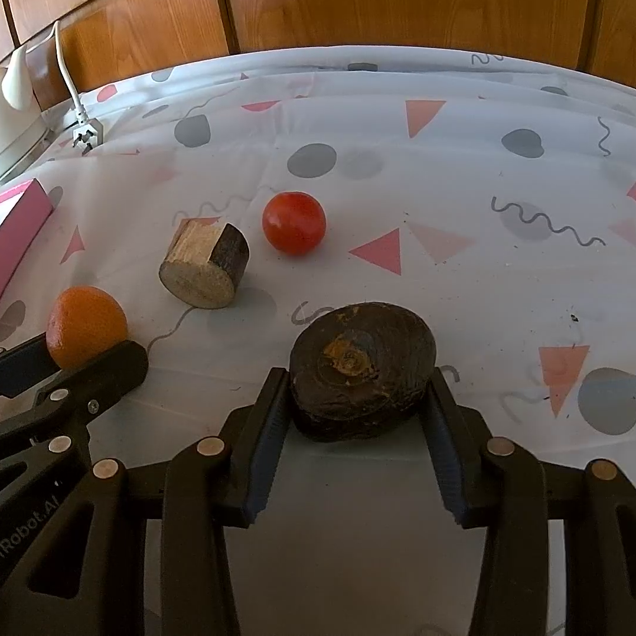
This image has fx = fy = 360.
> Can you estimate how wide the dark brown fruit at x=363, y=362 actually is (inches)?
1.7 inches
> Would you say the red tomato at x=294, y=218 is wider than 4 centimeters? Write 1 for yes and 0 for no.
0
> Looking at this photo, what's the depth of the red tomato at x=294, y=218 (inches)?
6.2 inches
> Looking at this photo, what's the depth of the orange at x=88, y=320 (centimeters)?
11.5 centimeters
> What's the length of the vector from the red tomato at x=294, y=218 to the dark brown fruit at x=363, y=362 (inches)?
3.1 inches
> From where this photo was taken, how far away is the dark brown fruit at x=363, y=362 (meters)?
0.104 meters
